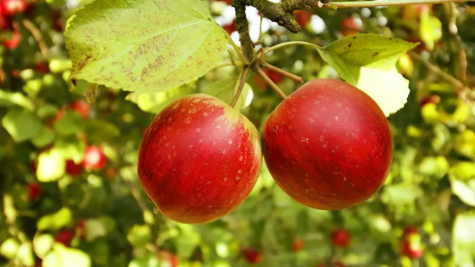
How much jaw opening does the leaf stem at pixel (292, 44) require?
About 0.2cm.

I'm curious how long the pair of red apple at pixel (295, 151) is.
About 13.4cm.

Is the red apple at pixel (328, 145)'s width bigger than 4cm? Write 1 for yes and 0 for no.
1

